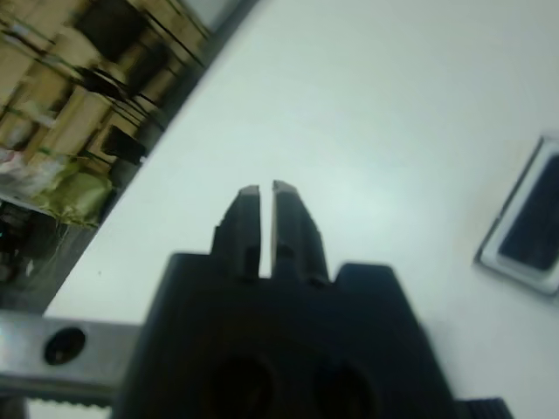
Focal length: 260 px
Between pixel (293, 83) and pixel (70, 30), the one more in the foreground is pixel (293, 83).
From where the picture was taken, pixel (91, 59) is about 2.2 m away.
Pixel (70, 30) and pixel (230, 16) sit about 1.3 m from each other.
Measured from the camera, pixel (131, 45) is 2.0 m away.
